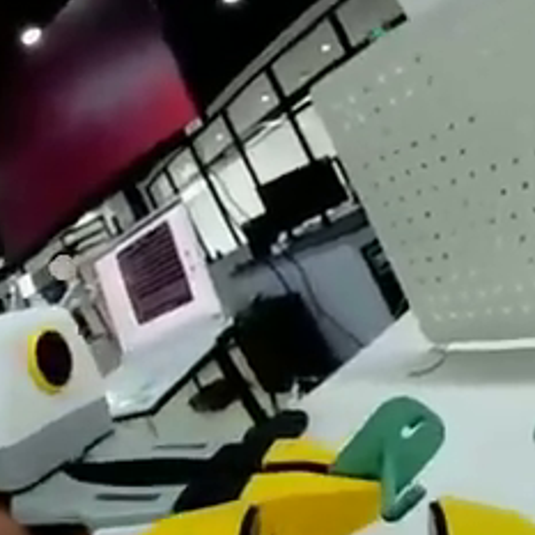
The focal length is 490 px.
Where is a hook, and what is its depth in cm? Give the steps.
Position in the image: (398, 451)
Opposite edges: (374, 481), (435, 411)
Apparent size = sqrt((435 - 374)**2 + (481 - 411)**2) = 93 px
Real size ~ 3.0 cm
Distance = focal length * real size / apparent size = 490 * 3.0 / 93 = 15.8 cm
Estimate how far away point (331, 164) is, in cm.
318.2
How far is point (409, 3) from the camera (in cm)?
258.6
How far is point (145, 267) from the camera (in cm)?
89.2
